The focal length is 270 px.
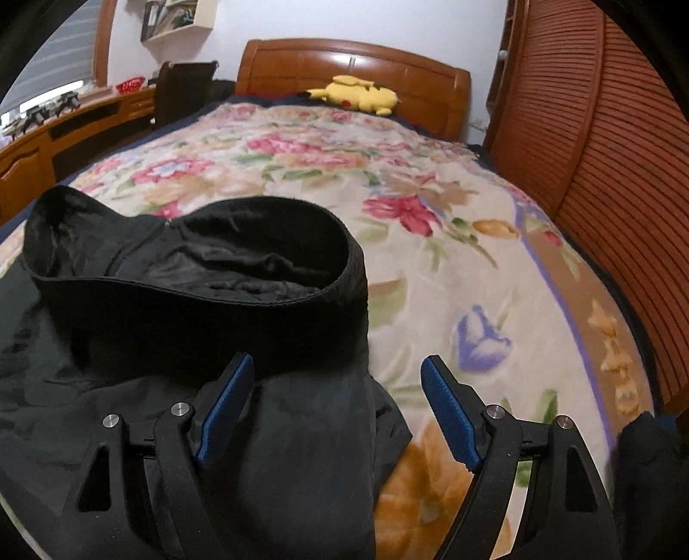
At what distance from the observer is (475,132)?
54.63 inches

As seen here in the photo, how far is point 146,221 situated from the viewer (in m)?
0.256

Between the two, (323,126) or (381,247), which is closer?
(381,247)

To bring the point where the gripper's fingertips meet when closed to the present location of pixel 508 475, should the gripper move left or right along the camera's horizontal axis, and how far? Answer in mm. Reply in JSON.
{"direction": "right", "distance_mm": 41}

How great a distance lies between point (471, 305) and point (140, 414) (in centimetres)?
32.9

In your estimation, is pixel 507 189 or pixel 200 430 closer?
pixel 200 430

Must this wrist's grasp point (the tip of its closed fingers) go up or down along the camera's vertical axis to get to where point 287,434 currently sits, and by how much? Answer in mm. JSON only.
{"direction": "down", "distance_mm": 40}

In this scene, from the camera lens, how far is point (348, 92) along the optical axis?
3.702 ft

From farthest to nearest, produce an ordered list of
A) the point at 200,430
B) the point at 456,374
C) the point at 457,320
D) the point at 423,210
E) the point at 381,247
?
the point at 423,210 → the point at 381,247 → the point at 457,320 → the point at 456,374 → the point at 200,430

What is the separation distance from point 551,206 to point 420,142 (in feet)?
2.159

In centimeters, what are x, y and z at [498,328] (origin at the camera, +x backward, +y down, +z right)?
(-25.8, 4.8, 18.1)

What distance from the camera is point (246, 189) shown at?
0.426 m

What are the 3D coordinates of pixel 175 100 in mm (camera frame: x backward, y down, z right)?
(-877, -907, -791)

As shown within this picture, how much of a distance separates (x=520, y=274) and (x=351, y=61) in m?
1.586

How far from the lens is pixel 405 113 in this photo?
1.314 metres

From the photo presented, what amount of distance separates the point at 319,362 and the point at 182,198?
15.57 inches

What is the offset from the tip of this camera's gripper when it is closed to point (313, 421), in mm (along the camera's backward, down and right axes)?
(2, 35, -14)

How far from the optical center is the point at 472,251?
0.368 metres

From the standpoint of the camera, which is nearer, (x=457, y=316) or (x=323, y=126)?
(x=457, y=316)

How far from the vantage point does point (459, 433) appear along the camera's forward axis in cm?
6.8

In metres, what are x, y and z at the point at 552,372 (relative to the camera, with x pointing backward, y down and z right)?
(-0.208, 0.094, 0.236)

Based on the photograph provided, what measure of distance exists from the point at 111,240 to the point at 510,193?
715mm

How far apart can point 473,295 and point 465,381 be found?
0.128 metres

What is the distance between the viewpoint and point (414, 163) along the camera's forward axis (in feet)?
2.363

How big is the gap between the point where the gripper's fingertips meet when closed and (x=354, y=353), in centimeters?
3.8

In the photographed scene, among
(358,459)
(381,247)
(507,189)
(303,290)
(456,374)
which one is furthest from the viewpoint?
(507,189)

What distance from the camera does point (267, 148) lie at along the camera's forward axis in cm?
65.4
